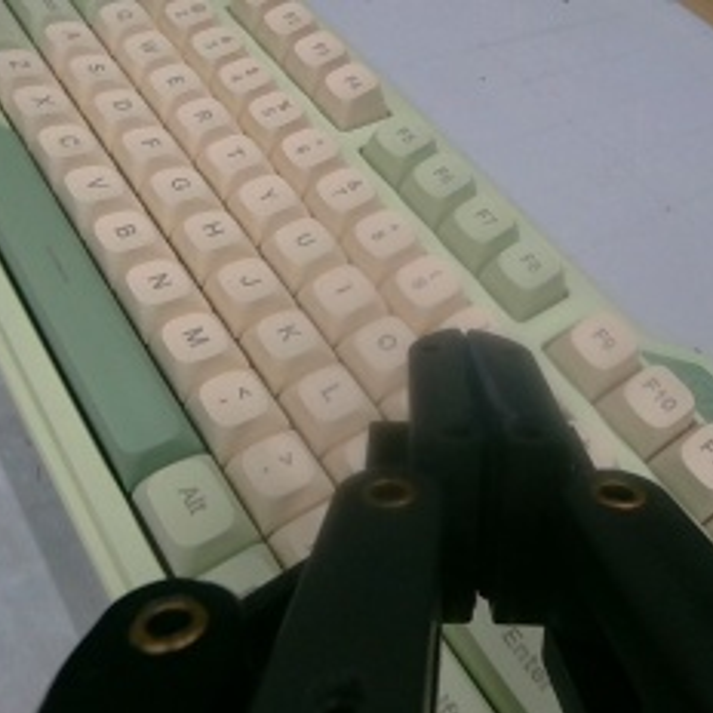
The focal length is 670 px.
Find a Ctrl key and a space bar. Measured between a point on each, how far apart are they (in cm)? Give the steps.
Ctrl key: at (192, 514), depth ≈ 13.1 cm
Space bar: at (145, 437), depth ≈ 13.9 cm
Difference across the image ≈ 1.9 cm
Depth difference = 13.9 - 13.1 = 0.8 cm
Distance = √(difference across the image² + depth difference²) = √(1.9² + 0.8²) = 2.1 cm
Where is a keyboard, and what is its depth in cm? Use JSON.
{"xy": [213, 222], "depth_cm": 17.4}
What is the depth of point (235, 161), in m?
0.187
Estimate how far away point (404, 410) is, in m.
0.154
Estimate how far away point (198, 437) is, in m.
0.146
